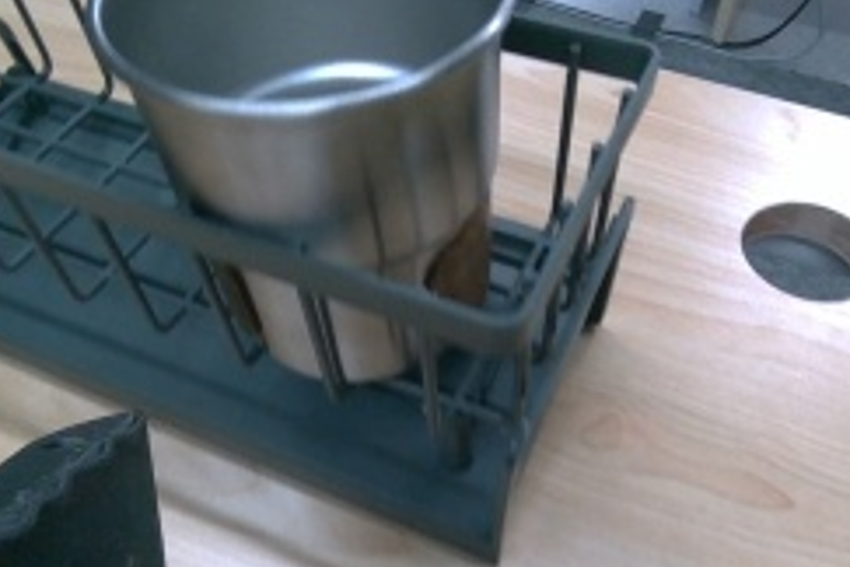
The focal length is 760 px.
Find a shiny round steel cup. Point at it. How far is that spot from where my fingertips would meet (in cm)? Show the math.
Where the fingertips would meet: at (527, 432), depth: about 11.2 cm
Shiny round steel cup: at (313, 75), depth: about 18.9 cm
Ahead = object depth - fingertip depth = 18.9 - 11.2 = 7.7 cm
Right of the fingertips: about -4.7 cm
Down from the fingertips: about -8.4 cm
Distance = sqrt(ahead^2 + right^2 + down^2) = sqrt(7.7^2 + (-4.7)^2 + (-8.4)^2) = 12.3 cm
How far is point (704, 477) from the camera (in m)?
0.228
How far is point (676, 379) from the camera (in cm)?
24.7
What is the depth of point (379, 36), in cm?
18.5
